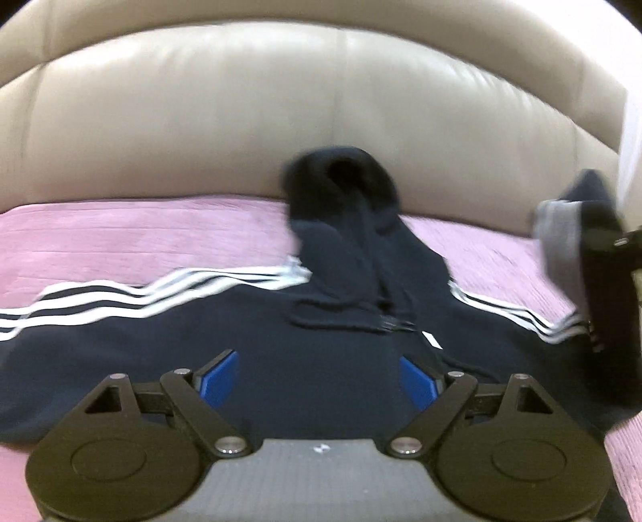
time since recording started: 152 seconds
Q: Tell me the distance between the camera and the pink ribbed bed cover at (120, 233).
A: Approximately 15.0 inches
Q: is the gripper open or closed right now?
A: it's open
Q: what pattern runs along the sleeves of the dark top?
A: white stripes
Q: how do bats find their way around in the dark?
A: most bats use echolocation, making high-pitched calls and listening for the echoes.
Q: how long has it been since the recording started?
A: 152 seconds
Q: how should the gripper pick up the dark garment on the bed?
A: pinch a fold of the fabric gently and lift slowly so it doesn't snag or stretch.
